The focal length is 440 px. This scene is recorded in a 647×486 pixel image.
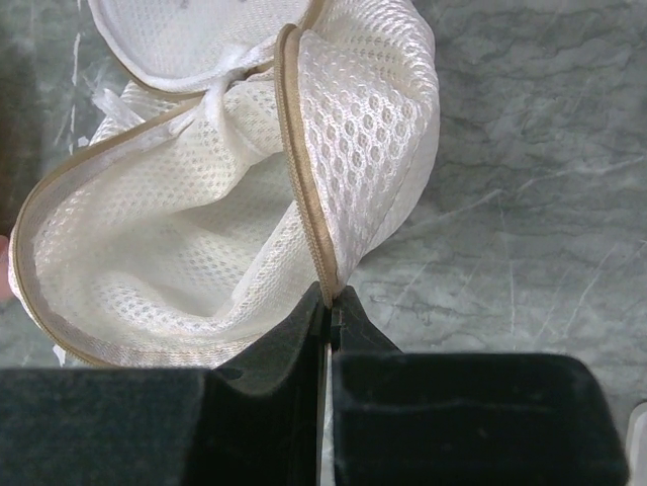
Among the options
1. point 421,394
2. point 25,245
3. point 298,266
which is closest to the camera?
point 421,394

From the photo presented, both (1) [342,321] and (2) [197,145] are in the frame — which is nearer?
(1) [342,321]

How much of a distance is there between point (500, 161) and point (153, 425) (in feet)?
0.650

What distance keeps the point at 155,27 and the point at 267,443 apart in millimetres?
239

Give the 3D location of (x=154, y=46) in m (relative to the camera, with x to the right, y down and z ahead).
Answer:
(-0.087, -0.102, 0.231)

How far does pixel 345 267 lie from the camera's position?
12.5 centimetres

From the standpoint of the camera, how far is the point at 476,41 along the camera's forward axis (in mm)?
196

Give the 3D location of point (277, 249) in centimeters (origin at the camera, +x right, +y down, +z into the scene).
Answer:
(-1.7, 0.2, 16.5)

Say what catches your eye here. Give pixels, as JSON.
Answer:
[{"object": "mesh bag", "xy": [217, 213]}]

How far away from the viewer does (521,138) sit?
19.5 centimetres

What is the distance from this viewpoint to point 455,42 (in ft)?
0.654

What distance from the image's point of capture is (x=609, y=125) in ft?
0.598

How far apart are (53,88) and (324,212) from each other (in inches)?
9.82

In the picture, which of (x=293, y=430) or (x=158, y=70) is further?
(x=158, y=70)

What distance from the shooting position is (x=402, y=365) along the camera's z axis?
0.034 metres

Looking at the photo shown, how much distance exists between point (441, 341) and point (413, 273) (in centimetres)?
3.7

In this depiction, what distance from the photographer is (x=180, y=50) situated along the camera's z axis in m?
0.225

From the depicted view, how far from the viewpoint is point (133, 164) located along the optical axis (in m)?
0.198
